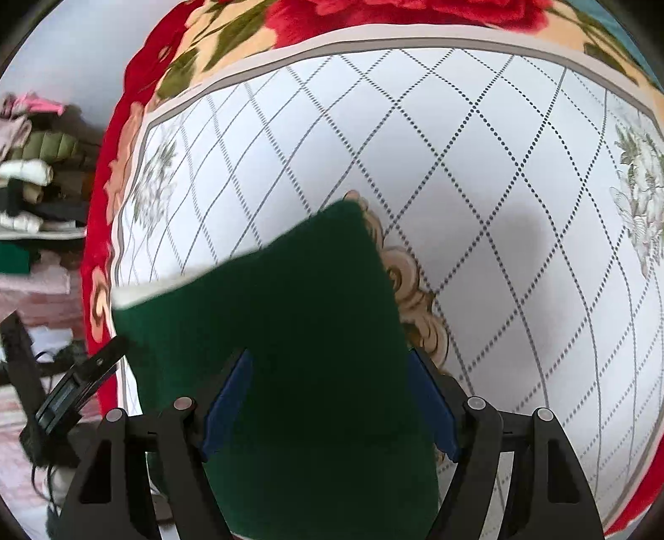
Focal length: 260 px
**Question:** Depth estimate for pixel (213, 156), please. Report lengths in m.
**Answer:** About 0.264 m

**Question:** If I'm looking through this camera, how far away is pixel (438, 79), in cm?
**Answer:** About 17.2 cm

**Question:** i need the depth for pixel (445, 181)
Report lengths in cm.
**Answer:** About 17.3 cm

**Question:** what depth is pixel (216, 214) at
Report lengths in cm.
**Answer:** About 25.3 cm

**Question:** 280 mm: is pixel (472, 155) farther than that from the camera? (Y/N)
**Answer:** N

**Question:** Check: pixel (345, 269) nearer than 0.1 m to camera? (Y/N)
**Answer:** N

